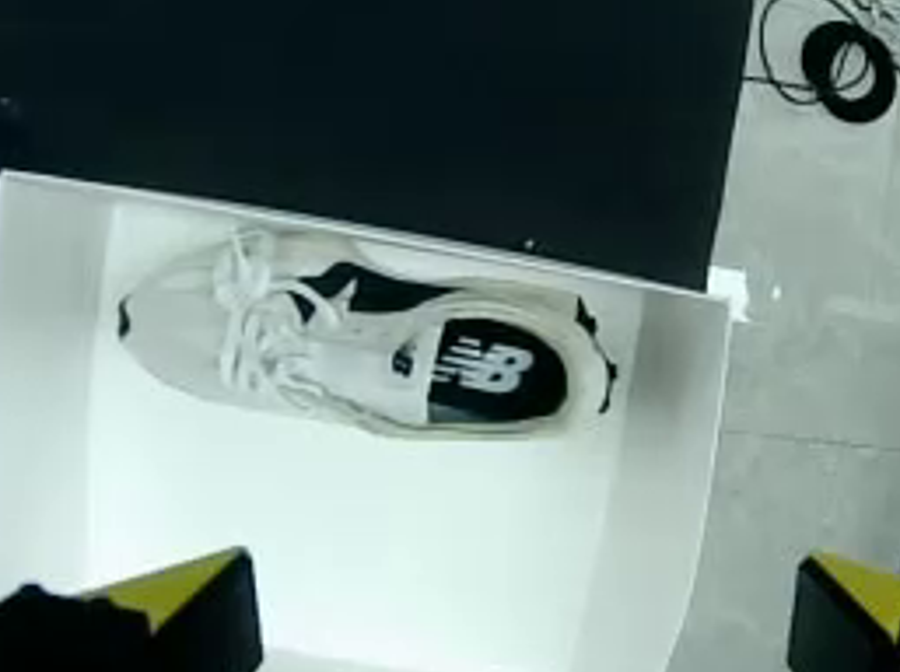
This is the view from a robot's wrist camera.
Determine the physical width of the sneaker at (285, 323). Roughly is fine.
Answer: 0.08m
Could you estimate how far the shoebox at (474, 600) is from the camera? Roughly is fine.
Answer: 0.48m
